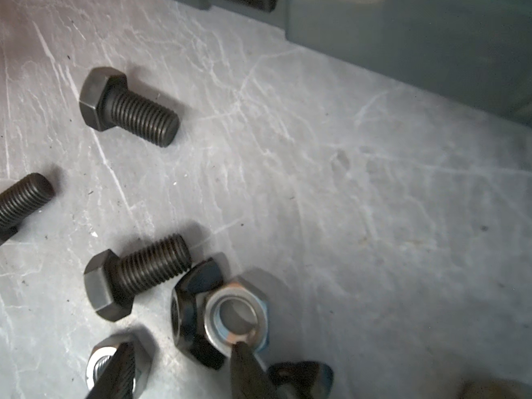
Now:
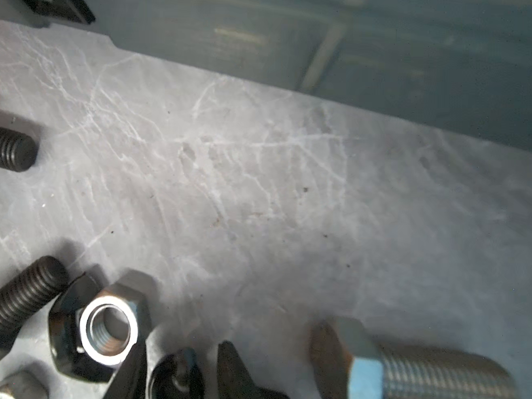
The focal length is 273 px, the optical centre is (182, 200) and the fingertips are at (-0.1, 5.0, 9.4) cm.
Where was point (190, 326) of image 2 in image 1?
[312, 340]
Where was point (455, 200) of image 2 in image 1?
out of view
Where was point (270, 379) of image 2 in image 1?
out of view
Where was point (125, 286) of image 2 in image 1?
[247, 281]
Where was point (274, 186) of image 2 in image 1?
[442, 216]
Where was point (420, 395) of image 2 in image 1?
out of view
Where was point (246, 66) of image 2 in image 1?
[437, 78]
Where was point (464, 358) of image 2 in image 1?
out of view
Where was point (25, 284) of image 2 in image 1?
[159, 256]
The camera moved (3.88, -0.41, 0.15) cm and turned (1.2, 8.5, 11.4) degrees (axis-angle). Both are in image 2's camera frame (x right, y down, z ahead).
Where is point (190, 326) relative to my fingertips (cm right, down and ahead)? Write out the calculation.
Match in image 1: (312, 340)
Lens distortion: small
Corrected for the turn = (312, 340) rotated by (-1.2, -8.5, -11.4) degrees = (290, 315)
Parallax in x = 290 - 190 = 100 px
Pixels from centre = 290 - 182 = 108 px
Depth = (focal length * move right - pixels from centre * move ahead) / parallax = (273 * 3.88 - 108 * 0.15) / 100 = (1059.24 - 16.2) / 100 = 1043.04 / 100 = 10.4 cm
Right of the camera ~ 0.3 cm
Down from the camera ~ 4.5 cm
From the fingertips = (right, down, depth) - fingertips = (0.3, 4.5, 10.4) - (-0.1, 5.0, 9.4) = (0.4, -0.5, 1.0) cm
Between the fingers? maybe
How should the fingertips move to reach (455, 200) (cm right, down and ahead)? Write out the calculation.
Match in image 1: out of view, so can't triangulate
Depth ~ 9.2 cm
Right of the camera = (x - centre x) * depth / focal length = (455 - 182) * 9.2 / 273 = 9.2 cm
Down from the camera = (y - centre y) * depth / focal length = (200 - 200) * 9.2 / 273 = 0.0 cm
From the fingertips = (right, down, depth) - fingertips = (9.2, 0.0, 9.2) - (-0.1, 5.0, 9.4) = (9.3, -5.0, -0.2) cm
Between the fingers? no
